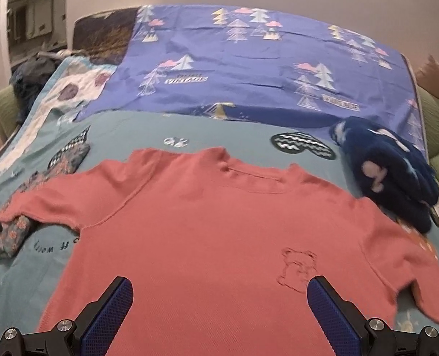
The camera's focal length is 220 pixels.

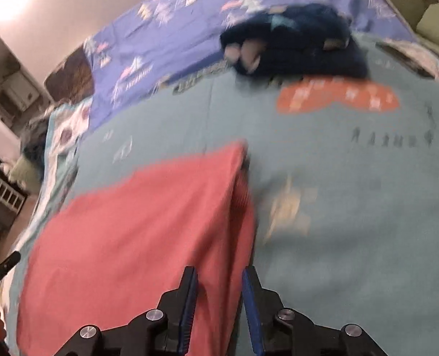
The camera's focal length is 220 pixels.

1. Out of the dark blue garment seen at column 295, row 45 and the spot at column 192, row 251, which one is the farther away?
the dark blue garment seen at column 295, row 45
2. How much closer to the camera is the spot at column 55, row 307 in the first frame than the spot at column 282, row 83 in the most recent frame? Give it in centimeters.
13.2 cm
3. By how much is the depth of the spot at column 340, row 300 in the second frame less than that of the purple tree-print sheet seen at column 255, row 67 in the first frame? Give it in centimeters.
69.4 cm
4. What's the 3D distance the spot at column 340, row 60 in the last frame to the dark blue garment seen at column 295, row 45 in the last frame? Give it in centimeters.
~6.2 cm
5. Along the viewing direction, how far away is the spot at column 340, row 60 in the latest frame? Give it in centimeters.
~23.1 cm
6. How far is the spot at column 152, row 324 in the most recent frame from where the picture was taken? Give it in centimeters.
~6.5 cm
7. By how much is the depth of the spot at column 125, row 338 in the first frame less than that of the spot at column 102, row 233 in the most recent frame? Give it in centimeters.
6.6 cm
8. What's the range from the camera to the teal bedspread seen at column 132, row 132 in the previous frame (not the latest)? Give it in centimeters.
~45.2 cm
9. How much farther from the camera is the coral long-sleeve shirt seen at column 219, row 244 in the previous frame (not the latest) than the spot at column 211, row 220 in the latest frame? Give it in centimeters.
8.3 cm
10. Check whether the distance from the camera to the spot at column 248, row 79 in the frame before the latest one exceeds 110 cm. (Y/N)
N
